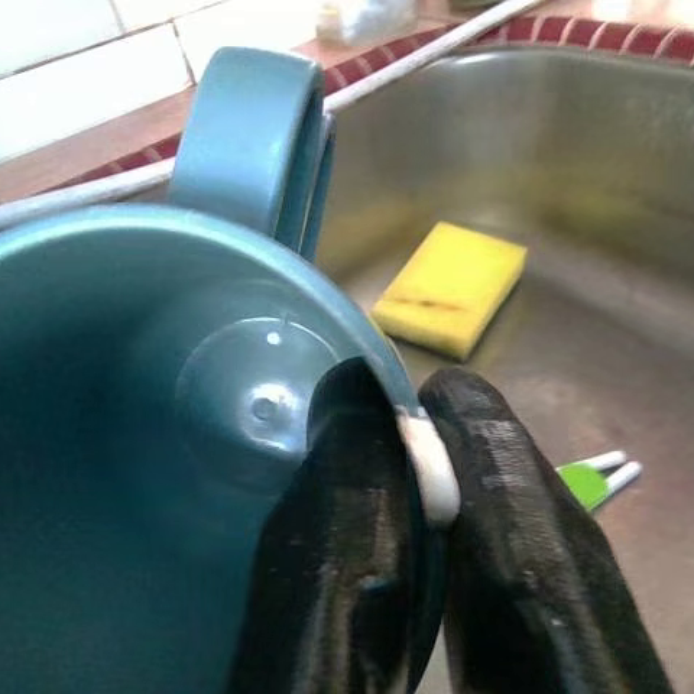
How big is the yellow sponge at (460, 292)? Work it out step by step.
Physical size ≈ 6.9 cm
Endpoints: (409, 259), (493, 314)
Size in pixels = √((493 - 409)² + (314 - 259)²) = 100 px
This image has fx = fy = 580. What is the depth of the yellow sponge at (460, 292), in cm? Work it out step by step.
Distance = focal length · physical size / size in pixels = 580 · 6.9 / 100 = 40.0 cm
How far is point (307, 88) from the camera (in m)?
0.092
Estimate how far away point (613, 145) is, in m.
0.331
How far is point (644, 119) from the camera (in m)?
0.310
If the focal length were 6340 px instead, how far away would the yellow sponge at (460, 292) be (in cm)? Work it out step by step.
Distance = focal length · physical size / size in pixels = 6340 · 6.9 / 100 = 437.5 cm
